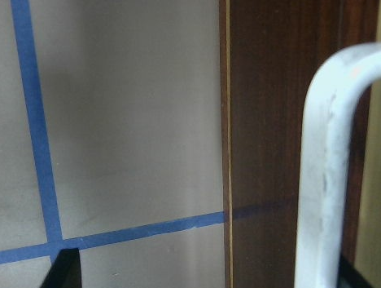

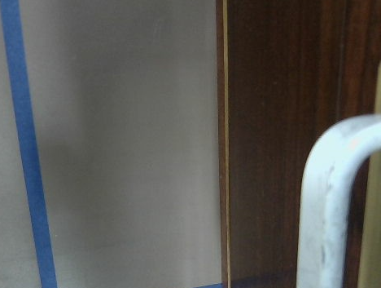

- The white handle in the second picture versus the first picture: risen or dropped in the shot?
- dropped
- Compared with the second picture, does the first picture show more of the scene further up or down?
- down
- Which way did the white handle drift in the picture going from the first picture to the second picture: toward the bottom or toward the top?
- toward the bottom
